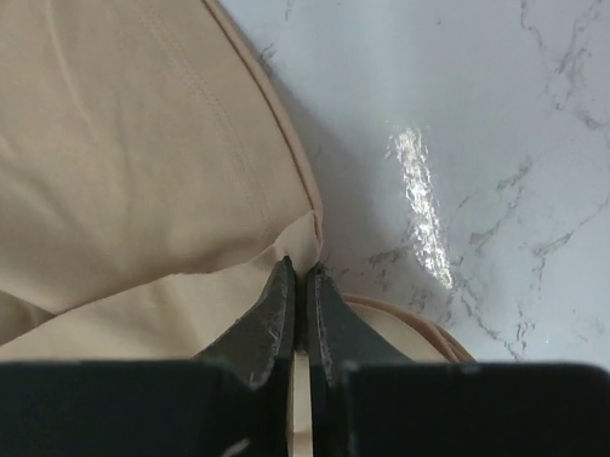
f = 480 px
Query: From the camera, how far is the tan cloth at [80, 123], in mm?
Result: 192 mm
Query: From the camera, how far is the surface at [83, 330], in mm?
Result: 199 mm
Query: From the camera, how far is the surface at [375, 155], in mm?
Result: 190 mm
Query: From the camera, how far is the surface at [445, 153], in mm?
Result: 187 mm
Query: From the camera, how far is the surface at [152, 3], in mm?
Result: 179 mm
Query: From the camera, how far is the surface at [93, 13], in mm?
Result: 182 mm
